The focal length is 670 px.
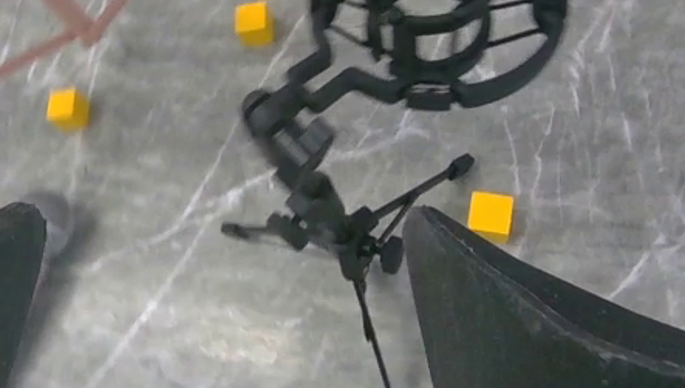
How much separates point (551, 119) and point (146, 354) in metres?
0.327

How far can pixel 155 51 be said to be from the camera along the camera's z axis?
22.06 inches

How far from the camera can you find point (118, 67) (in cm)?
56.2

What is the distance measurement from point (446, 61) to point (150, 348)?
327mm

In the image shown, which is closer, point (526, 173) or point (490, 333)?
point (490, 333)

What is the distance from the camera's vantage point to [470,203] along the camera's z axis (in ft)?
1.550

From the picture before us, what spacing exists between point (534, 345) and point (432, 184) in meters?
0.391

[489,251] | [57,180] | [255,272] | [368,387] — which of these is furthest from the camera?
[57,180]

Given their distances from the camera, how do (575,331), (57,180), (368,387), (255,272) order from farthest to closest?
(57,180) → (255,272) → (368,387) → (575,331)

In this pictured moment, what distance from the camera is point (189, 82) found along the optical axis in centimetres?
54.3

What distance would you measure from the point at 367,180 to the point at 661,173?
18.7cm

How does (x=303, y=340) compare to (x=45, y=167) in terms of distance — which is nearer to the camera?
(x=303, y=340)

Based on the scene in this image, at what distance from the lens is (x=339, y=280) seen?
18.50 inches

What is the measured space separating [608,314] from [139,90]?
513mm

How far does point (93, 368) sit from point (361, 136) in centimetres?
25.8

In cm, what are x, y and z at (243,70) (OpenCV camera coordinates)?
(-8.2, -10.1, 53.8)

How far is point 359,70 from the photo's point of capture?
0.246 metres

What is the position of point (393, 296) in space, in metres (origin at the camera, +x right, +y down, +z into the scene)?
(0.031, 0.066, 0.461)

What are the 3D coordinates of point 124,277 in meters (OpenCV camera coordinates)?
(-0.165, 0.063, 0.496)

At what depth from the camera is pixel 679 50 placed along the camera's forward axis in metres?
0.483

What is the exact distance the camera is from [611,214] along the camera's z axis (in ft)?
1.495

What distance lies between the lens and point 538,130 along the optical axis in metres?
0.481

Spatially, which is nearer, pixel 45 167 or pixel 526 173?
pixel 526 173
